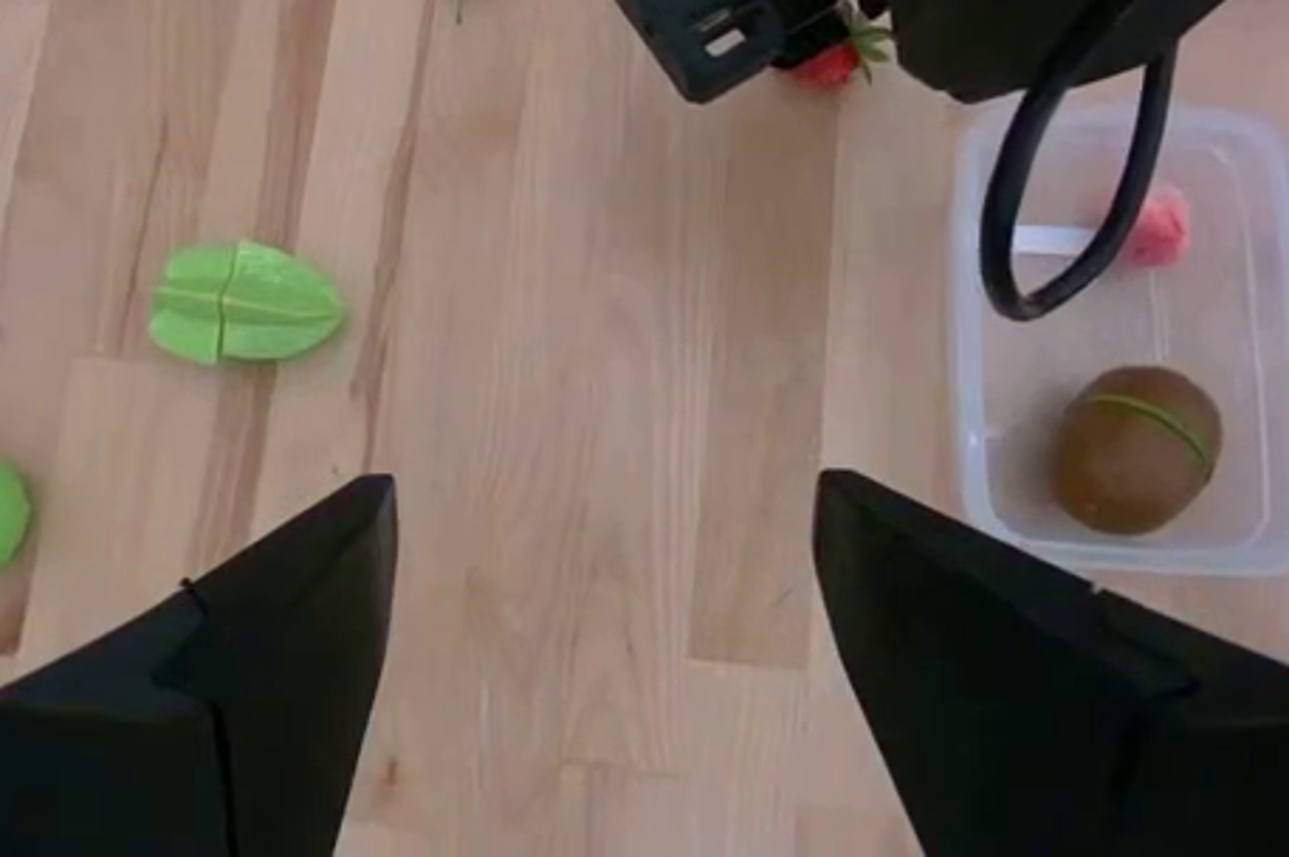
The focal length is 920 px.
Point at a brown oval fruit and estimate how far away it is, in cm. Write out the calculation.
Position in the image: (1135, 460)
Edge pixels: (1109, 531), (1163, 370)
Size in pixels = √((1163 − 1109)² + (531 − 370)²) = 170 px
True size ≈ 6.3 cm
Distance = focal length × true size ÷ size in pixels = 920 × 6.3 ÷ 170 = 34.1 cm
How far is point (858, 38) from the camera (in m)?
0.397
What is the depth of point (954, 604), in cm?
7.6
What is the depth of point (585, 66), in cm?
41.4
